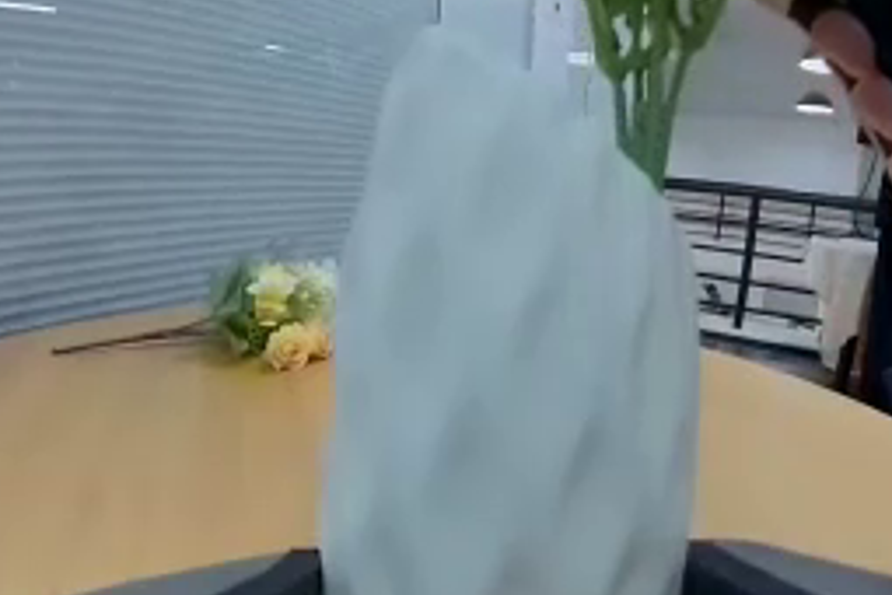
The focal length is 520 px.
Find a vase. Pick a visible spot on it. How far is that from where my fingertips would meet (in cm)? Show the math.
Where the fingertips would meet: pixel (541, 541), depth ~ 11.0 cm
Vase: pixel (515, 337), depth ~ 6.8 cm
Forward = object depth - fingertip depth = 6.8 - 11.0 = -4.2 cm
Right of the fingertips ~ -0.7 cm
Down from the fingertips ~ -4.8 cm
Distance = sqrt(forward**2 + right**2 + down**2) = sqrt((-4.2)**2 + (-0.7)**2 + (-4.8)**2) = 6.4 cm
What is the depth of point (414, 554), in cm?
7.1
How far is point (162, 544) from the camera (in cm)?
23.4
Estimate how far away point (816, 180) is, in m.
3.797
